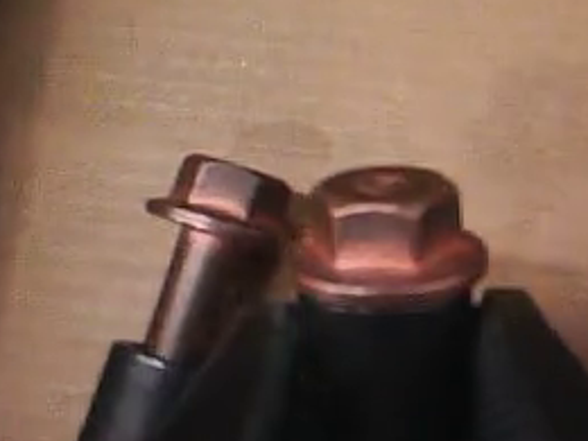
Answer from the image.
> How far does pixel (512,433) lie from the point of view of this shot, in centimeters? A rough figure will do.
Pixel (512,433) appears at a camera distance of 10 centimeters.
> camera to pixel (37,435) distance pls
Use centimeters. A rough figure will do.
The depth of pixel (37,435) is 17 centimeters.
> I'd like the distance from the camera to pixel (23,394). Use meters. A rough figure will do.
Measured from the camera, pixel (23,394) is 0.17 meters away.
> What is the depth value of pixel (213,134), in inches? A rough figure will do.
Measured from the camera, pixel (213,134) is 7 inches away.
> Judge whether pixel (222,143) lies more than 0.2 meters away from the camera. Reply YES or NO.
NO
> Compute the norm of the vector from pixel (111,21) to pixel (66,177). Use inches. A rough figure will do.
A string stretched from pixel (111,21) to pixel (66,177) would measure 1 inch.
